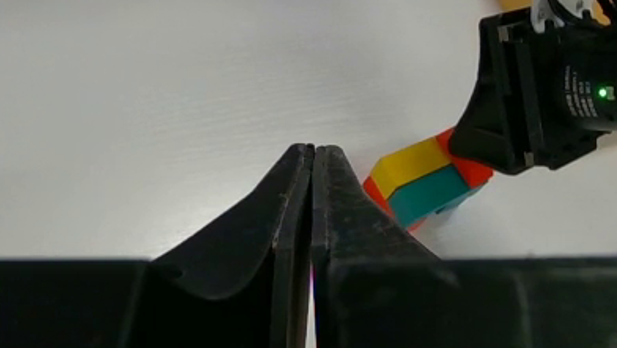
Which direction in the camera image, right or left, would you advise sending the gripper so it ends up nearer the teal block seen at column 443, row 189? right
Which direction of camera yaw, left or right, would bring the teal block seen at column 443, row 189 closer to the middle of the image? right
